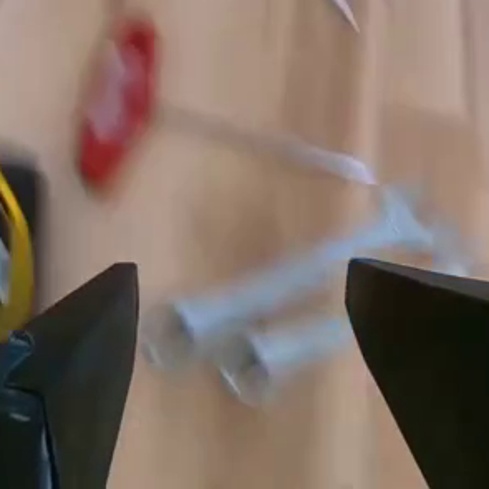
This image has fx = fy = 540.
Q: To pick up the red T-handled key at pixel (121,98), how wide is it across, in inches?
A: 1.1 inches
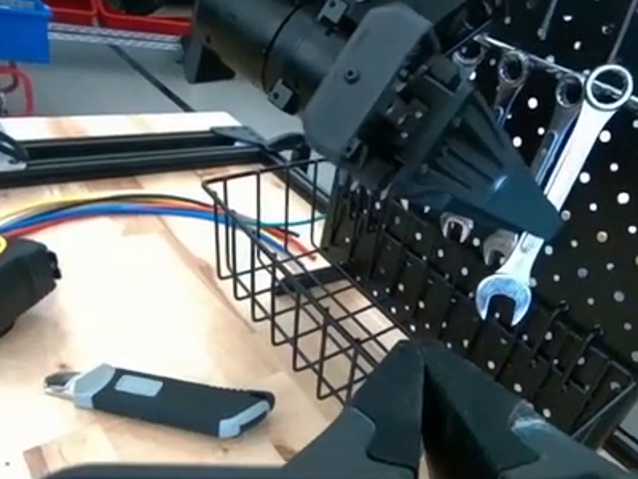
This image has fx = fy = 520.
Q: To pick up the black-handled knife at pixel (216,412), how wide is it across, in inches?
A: 1.2 inches
